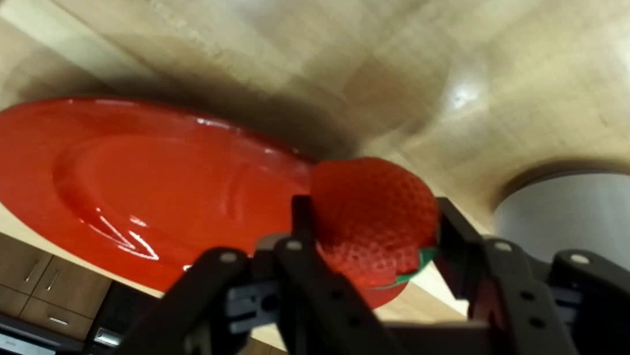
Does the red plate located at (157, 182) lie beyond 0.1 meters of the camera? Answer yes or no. Yes
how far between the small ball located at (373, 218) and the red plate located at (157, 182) 0.155 meters
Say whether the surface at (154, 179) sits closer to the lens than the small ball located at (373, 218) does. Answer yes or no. No
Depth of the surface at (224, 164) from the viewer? 0.219 meters
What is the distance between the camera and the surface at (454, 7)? 0.133 meters
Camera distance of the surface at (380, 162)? 0.165 meters
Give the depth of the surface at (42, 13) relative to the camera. 0.163 meters
